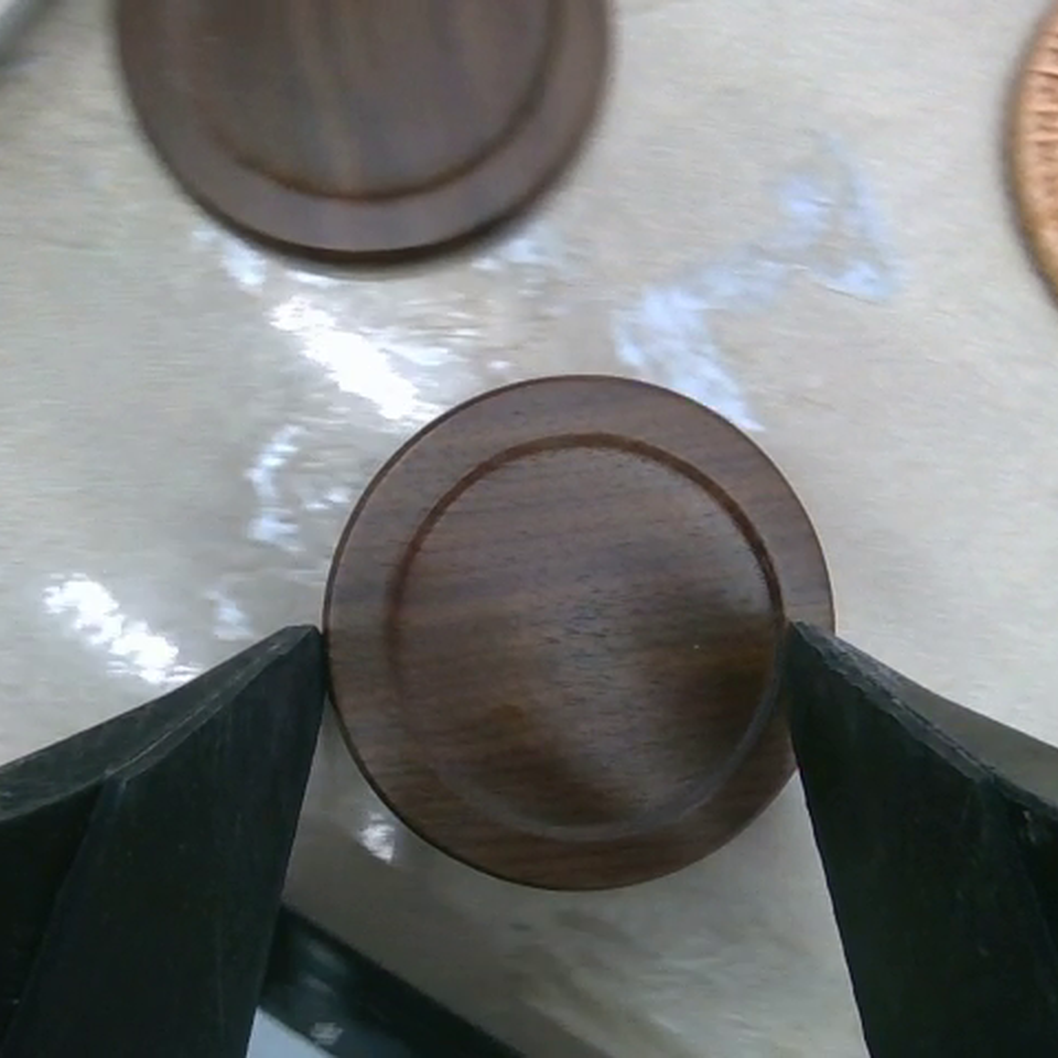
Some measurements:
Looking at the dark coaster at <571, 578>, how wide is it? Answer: around 7.9 centimetres
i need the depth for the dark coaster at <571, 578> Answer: around 14.9 centimetres
